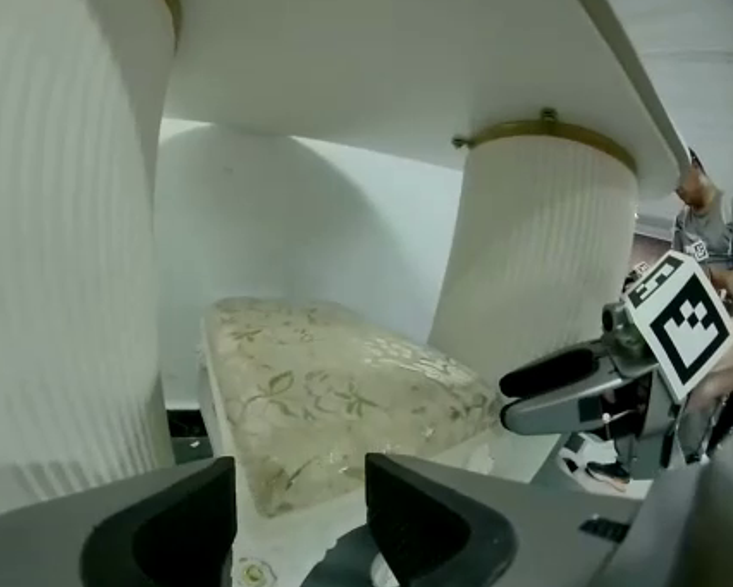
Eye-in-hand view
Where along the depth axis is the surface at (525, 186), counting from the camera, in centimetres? Approximately 31.6 centimetres.
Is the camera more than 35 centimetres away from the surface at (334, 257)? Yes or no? Yes.
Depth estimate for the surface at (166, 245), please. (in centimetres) Its depth is about 41.5 centimetres.
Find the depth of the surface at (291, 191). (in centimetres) 52.0 centimetres or so.
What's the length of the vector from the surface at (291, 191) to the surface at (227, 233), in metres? The distance is about 0.159 metres.
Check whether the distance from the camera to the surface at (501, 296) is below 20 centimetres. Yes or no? No.
